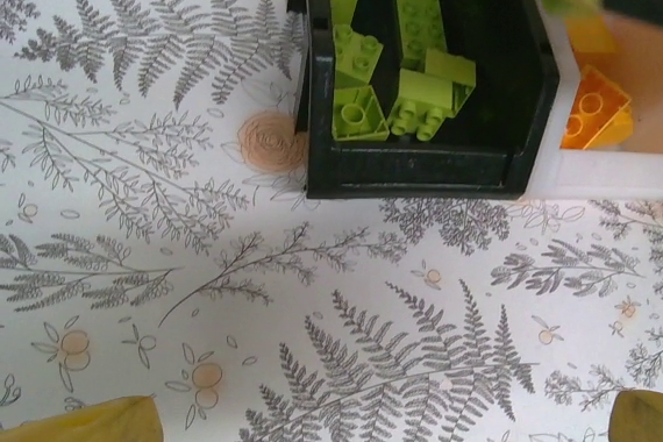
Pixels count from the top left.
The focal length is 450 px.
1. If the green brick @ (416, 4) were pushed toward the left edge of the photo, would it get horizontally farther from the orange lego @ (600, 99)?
yes
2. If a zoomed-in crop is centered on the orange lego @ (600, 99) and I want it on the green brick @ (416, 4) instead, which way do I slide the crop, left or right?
left
